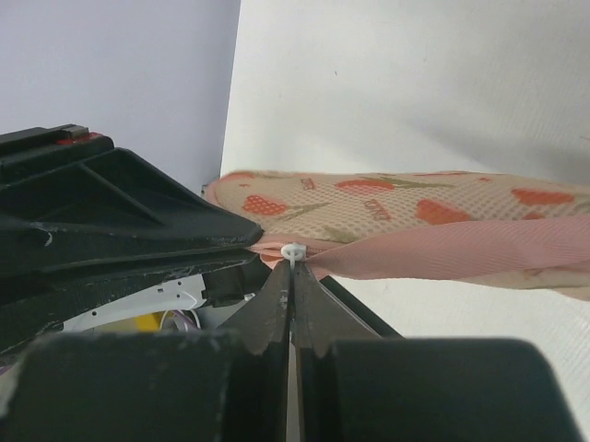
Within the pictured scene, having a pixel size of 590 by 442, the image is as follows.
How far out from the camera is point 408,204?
0.162 meters

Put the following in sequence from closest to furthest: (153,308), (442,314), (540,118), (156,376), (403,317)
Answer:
1. (156,376)
2. (540,118)
3. (442,314)
4. (403,317)
5. (153,308)

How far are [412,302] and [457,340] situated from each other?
41.5cm

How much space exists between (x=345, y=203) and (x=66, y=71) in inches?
25.55

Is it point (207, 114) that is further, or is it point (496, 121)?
point (207, 114)

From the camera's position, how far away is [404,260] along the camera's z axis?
0.151 metres

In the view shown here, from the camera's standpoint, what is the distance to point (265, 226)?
0.161 m

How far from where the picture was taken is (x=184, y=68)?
0.710m

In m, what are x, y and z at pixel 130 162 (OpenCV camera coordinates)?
(-0.077, -0.029, 0.166)

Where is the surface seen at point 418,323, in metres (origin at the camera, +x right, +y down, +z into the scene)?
(0.143, 0.114, 0.419)

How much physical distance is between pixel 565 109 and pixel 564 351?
20.2cm

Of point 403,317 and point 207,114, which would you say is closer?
point 403,317

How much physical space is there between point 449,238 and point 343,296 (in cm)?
37.8

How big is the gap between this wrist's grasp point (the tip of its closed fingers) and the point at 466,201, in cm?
8.5

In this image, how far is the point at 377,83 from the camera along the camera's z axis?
0.426 meters

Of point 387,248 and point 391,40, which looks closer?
point 387,248

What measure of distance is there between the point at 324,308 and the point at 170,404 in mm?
65

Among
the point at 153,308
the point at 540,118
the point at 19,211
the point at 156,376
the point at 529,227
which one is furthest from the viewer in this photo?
the point at 153,308

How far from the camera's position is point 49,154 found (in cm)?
14.1

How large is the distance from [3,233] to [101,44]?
0.630m

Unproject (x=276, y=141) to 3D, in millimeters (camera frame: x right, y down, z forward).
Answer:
(-33, -142, 603)

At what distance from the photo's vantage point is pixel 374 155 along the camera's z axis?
0.442 metres

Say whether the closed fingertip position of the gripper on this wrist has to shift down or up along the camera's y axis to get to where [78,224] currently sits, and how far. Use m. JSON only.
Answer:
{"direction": "up", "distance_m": 0.018}

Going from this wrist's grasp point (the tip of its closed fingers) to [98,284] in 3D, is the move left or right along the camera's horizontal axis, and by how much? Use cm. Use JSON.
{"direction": "left", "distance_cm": 8.0}

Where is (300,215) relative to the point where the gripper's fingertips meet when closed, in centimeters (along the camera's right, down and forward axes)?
(0.4, -2.2, 1.0)

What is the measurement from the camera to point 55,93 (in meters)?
0.605

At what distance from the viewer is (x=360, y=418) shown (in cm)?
2.9
